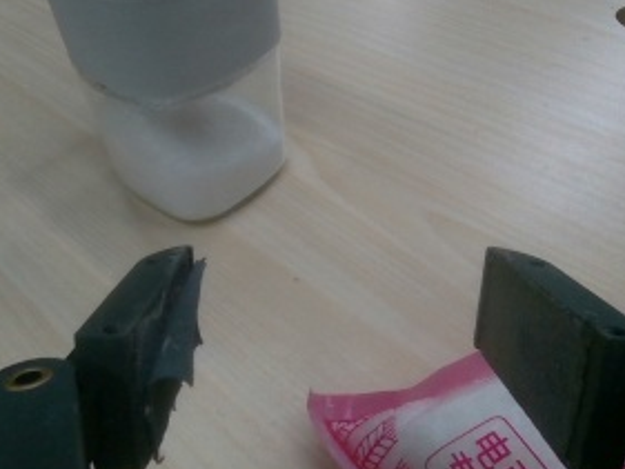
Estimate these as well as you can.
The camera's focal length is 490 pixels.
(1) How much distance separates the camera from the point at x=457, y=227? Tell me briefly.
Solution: Around 0.220 m.
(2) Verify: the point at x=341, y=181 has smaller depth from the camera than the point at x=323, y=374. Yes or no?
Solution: No
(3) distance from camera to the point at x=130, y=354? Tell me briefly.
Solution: Its depth is about 0.064 m.
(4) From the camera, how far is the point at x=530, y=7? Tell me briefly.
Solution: It's roughly 0.366 m from the lens.
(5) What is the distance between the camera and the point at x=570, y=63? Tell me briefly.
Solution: Estimated at 0.313 m.
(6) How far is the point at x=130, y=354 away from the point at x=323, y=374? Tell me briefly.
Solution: My estimate is 0.118 m.
